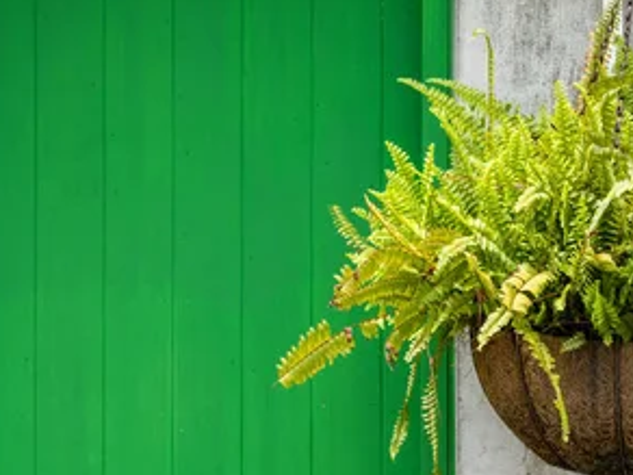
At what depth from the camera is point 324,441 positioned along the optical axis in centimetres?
309

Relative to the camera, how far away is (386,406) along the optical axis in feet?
10.1

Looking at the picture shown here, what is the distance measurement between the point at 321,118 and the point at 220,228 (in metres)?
0.34

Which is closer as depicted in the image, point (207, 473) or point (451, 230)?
point (451, 230)

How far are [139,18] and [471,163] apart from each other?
108 cm

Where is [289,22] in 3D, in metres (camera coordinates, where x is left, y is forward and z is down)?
(0.06, 3.15, -0.48)

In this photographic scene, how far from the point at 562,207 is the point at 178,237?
1.14 m

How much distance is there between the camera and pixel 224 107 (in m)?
3.15

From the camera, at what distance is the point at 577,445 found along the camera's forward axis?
2.30m

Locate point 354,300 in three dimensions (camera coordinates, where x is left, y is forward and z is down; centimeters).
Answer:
(-7, 241, 11)

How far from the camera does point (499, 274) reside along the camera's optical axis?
2.28 m

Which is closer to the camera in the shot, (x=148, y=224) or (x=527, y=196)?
(x=527, y=196)

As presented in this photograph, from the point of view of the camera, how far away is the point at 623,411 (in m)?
2.24

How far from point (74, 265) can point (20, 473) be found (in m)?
0.48

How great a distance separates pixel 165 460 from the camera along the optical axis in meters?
3.13

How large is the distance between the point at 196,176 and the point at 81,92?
1.06 feet

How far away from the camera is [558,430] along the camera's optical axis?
2.31 metres

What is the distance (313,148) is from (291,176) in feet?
0.26

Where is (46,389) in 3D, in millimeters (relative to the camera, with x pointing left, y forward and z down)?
(602, 3157, 340)

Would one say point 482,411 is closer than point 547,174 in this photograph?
No

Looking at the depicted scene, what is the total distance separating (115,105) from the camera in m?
3.18
